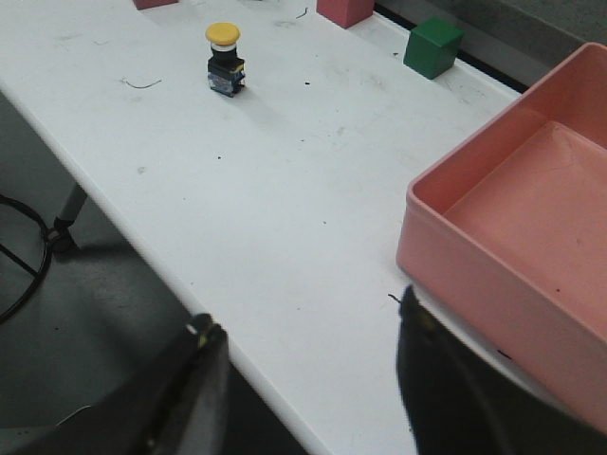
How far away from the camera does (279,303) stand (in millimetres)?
406

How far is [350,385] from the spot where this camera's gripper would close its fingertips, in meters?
0.273

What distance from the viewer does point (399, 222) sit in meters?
0.466

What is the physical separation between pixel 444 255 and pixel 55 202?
1266 mm

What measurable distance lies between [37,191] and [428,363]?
1491 mm

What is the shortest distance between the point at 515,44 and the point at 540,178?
0.579 feet

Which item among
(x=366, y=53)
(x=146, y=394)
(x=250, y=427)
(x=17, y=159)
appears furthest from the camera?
(x=17, y=159)

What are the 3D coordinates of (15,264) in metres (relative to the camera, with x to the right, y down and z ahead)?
(-0.735, 0.125, 1.215)

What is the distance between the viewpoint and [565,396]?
1.161 feet

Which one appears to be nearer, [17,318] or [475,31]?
[475,31]

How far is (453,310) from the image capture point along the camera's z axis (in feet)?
1.324

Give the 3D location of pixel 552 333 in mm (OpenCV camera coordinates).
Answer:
(172, 80, 322)

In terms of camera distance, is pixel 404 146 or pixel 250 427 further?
pixel 250 427

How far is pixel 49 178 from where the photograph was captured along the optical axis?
4.545 ft

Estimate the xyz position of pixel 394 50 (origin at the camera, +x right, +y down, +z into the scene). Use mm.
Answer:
(127, -225, 638)

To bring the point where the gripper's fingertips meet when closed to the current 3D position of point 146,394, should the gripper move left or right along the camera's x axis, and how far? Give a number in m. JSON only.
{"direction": "left", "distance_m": 0.028}

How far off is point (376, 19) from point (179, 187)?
1.315 ft

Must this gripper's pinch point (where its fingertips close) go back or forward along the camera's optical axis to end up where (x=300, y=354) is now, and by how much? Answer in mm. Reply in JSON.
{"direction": "forward", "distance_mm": 264}

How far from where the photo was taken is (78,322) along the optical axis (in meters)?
1.135

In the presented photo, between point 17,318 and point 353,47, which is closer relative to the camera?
point 353,47

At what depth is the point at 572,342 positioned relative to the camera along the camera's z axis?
1.028 feet

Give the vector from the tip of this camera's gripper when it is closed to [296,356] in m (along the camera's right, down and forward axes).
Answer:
(-0.006, 0.082, 0.262)

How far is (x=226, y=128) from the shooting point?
53.3 centimetres

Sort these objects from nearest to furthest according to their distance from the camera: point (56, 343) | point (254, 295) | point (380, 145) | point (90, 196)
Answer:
point (254, 295) → point (90, 196) → point (380, 145) → point (56, 343)

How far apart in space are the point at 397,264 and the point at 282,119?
0.737 feet

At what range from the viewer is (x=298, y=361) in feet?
1.236

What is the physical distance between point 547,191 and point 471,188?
81 mm
